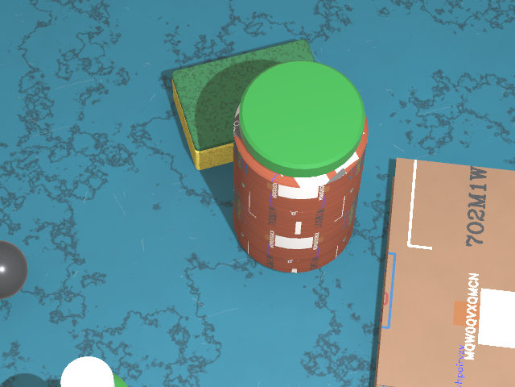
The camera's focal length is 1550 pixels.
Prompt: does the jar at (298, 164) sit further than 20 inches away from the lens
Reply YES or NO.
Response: YES

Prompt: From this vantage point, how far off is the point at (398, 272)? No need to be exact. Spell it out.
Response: Forty-one inches

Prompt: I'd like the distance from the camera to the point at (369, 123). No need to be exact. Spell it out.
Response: Forty-four inches

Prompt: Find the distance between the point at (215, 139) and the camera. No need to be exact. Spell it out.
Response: Forty-two inches

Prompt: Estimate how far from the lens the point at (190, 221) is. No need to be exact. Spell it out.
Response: Forty-three inches

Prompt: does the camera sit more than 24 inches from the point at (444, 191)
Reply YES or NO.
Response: YES

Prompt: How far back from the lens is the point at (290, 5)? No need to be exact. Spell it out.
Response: Forty-six inches

